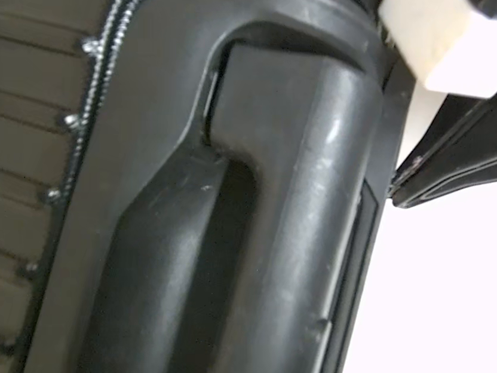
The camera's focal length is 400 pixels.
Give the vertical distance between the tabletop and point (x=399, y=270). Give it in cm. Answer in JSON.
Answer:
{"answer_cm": 0.0}
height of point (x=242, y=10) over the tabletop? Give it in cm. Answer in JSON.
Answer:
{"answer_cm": 22.1}
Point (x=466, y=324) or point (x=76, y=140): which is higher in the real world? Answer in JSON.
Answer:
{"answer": "point (x=76, y=140)"}
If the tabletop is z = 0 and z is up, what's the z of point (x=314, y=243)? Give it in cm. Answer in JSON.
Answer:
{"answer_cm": 20.9}
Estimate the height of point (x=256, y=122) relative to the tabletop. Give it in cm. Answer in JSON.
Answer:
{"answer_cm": 21.5}
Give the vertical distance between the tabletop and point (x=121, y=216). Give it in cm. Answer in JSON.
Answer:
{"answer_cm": 21.9}
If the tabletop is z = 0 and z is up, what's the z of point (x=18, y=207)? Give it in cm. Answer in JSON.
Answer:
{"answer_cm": 21.6}
